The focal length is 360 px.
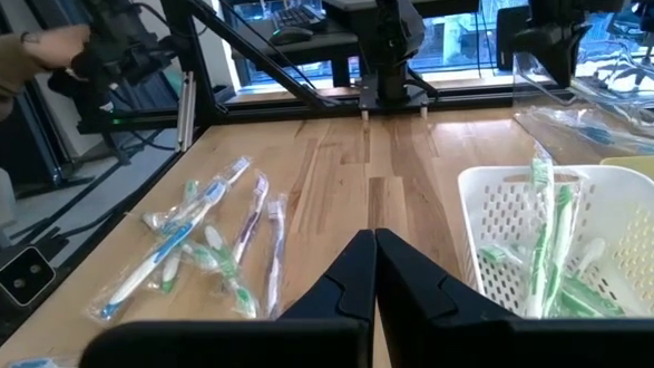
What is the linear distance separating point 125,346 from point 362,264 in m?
0.051

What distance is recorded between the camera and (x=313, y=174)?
512mm

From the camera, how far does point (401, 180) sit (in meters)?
0.474

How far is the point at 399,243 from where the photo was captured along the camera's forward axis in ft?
0.300

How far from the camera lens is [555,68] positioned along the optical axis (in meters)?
0.465

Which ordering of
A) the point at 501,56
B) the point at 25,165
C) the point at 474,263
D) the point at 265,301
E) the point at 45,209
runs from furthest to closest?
the point at 501,56 → the point at 25,165 → the point at 45,209 → the point at 265,301 → the point at 474,263

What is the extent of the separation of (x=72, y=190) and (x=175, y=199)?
7.574 feet

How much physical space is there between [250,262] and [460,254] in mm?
211

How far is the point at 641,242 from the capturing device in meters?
0.272

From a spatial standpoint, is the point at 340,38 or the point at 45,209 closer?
the point at 340,38

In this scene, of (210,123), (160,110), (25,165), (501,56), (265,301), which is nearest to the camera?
(265,301)

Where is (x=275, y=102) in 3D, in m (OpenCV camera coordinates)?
(-0.102, -0.166, 0.733)

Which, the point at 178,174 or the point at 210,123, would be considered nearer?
the point at 178,174

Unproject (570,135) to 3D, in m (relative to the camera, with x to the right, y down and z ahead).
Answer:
(0.355, -0.071, 0.504)

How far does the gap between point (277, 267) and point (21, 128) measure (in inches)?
104.73

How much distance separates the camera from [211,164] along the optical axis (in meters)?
0.576

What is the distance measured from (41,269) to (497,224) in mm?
444

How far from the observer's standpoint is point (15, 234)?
198.8 centimetres

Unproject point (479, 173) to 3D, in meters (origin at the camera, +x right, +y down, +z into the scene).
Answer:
(0.136, -0.010, 0.315)

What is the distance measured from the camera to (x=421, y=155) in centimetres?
52.3

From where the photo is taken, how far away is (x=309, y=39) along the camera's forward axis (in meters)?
1.000

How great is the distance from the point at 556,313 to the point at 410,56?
19.02 inches
